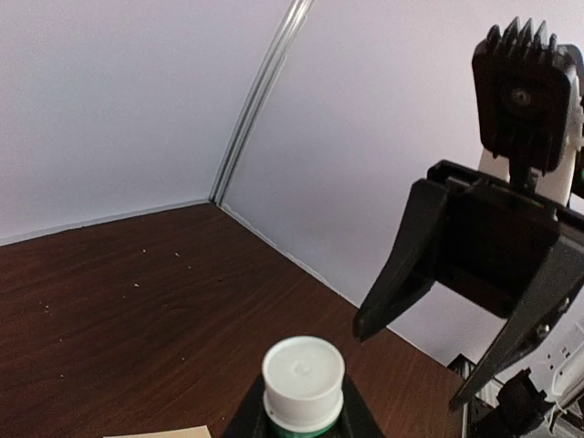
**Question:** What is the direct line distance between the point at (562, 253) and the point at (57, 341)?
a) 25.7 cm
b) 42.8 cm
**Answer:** b) 42.8 cm

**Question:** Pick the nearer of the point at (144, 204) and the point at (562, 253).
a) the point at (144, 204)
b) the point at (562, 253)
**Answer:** b) the point at (562, 253)

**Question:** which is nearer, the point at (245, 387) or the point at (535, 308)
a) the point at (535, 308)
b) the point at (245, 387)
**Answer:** a) the point at (535, 308)

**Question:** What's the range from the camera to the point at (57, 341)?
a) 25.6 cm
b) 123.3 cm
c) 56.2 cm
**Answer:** a) 25.6 cm

